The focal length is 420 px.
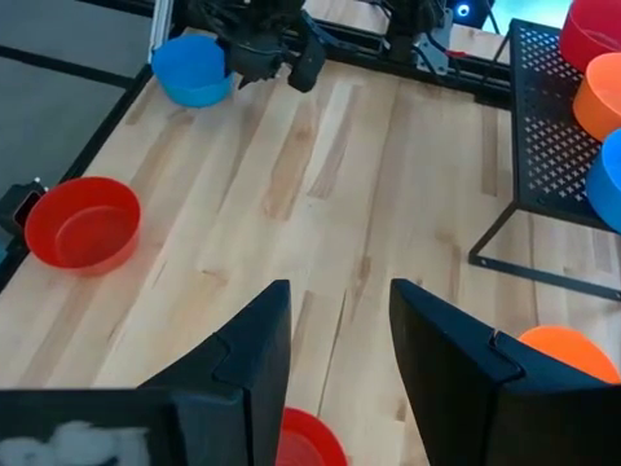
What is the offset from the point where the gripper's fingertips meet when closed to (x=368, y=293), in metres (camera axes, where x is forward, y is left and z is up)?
(0.383, -0.057, -0.052)

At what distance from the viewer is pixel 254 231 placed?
1.707 ft

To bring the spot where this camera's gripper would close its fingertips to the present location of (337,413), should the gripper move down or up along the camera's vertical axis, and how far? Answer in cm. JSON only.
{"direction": "down", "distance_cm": 16.3}

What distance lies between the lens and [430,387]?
0.08 meters

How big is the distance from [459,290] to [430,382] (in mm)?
450

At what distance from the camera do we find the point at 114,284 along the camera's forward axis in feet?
1.53

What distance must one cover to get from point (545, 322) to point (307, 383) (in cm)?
28.9

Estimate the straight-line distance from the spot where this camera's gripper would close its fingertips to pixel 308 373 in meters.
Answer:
0.35

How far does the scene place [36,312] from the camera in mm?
443

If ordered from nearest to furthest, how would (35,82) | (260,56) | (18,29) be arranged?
(260,56) < (35,82) < (18,29)

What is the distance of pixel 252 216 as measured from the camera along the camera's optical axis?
53.0 cm

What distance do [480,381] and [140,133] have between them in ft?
1.98

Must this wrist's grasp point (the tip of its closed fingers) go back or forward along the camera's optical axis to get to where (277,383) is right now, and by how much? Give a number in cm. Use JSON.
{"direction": "back", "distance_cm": 2.6}

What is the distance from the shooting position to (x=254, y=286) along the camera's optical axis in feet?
1.58

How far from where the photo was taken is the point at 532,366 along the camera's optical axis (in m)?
0.06

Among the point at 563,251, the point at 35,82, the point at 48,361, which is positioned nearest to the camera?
the point at 48,361

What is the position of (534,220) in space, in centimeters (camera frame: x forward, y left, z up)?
(56.8, -30.4, 1.7)

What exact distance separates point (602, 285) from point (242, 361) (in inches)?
23.45

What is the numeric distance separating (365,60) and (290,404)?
0.54 m

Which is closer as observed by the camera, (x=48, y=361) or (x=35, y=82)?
(x=48, y=361)

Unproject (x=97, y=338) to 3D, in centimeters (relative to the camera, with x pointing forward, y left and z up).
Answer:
(43.7, 22.1, -11.0)

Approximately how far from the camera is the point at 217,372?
6.2 cm

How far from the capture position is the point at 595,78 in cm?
45.5

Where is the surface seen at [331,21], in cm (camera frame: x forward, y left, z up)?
(74.6, -3.8, 37.7)

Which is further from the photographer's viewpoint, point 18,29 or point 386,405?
point 18,29

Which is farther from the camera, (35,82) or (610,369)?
(35,82)

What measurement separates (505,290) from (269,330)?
49.9 centimetres
